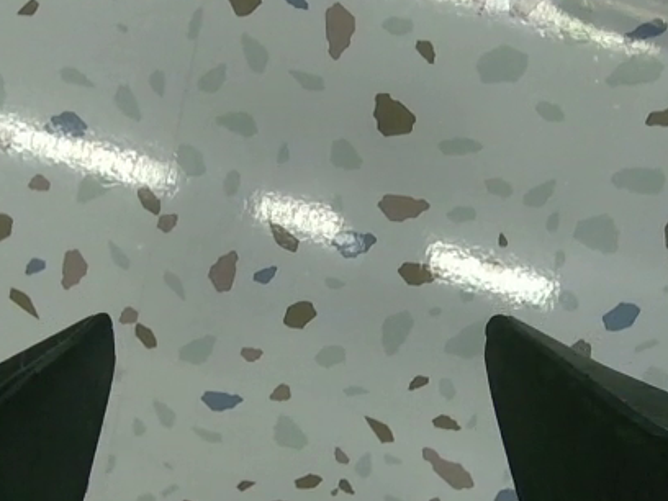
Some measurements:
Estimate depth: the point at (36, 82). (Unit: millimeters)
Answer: 270 millimeters
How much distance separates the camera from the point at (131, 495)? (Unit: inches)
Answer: 13.1 inches
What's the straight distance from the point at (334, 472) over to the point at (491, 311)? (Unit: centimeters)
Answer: 11.2 centimeters
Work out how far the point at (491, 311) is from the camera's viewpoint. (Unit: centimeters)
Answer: 28.9 centimeters
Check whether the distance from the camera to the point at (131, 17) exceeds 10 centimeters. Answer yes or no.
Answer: yes
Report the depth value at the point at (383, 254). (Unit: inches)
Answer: 11.2 inches
